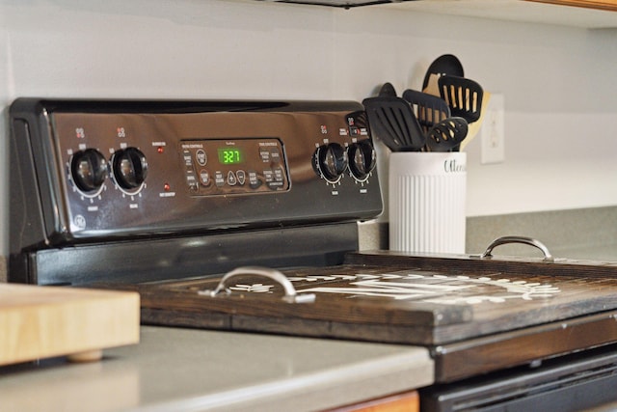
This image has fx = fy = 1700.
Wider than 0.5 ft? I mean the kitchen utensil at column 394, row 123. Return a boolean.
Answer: false
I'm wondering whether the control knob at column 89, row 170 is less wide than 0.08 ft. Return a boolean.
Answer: false
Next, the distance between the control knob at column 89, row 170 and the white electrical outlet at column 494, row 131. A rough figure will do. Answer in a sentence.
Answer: The white electrical outlet at column 494, row 131 lies at a distance from the control knob at column 89, row 170 of about 4 ft.
